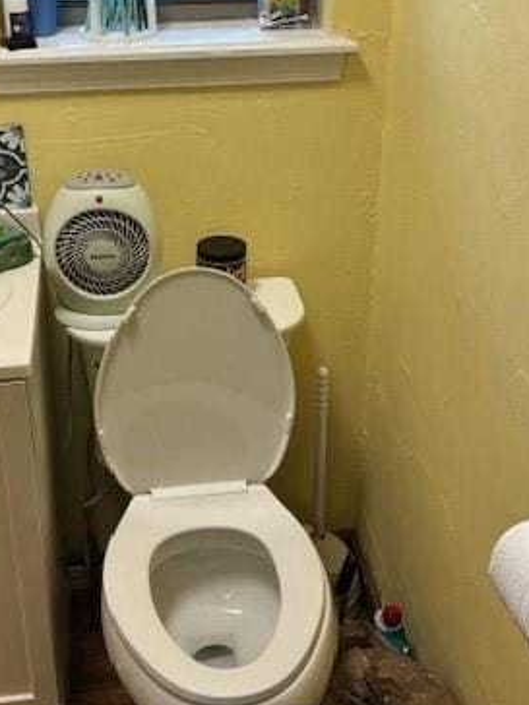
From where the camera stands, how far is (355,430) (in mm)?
2165

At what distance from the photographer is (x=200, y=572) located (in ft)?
5.89

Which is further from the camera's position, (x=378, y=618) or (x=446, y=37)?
(x=378, y=618)

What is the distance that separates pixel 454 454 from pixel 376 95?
0.69 meters

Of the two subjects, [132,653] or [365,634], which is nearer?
[132,653]

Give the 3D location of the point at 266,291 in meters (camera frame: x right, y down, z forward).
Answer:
(0.00, -0.12, 1.87)

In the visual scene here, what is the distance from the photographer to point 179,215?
1842 millimetres

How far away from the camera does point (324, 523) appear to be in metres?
2.26

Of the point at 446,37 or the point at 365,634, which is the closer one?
the point at 446,37

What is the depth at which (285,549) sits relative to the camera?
164 cm

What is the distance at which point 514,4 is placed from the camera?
1199mm

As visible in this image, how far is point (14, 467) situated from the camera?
150cm

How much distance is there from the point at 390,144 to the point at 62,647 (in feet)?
3.81

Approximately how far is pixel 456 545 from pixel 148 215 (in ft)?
2.49

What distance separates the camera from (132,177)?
1.77 metres

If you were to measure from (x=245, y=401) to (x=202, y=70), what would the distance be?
1.99 ft

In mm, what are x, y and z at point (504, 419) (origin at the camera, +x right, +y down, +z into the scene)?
(325, 88, 1339)

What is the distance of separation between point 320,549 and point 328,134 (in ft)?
3.00

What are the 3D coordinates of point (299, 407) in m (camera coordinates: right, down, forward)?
(0.07, 0.12, 2.10)

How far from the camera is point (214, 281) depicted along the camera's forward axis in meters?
1.63

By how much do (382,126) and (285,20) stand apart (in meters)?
0.27
